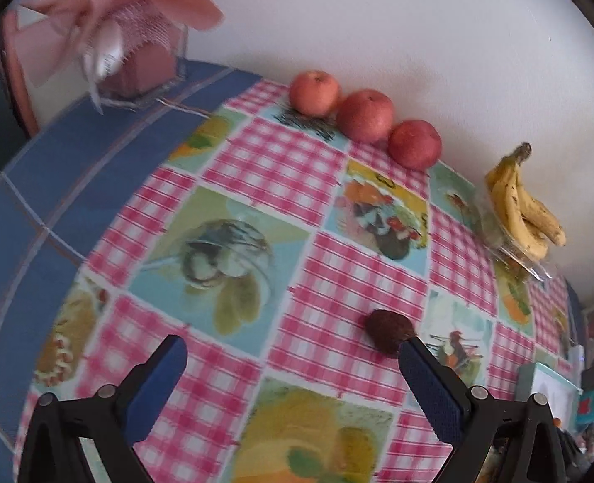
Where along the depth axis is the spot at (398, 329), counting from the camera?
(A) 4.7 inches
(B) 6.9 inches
B
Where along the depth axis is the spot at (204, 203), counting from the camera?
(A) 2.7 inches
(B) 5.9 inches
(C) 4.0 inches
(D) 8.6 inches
D
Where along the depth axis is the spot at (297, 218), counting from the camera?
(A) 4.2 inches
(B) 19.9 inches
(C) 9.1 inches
C
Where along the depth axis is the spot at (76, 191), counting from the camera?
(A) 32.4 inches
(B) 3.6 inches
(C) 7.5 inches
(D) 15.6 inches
C
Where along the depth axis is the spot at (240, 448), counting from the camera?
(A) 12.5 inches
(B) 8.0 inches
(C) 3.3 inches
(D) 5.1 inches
D
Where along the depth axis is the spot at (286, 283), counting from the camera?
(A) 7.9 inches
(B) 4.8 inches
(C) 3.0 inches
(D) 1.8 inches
A
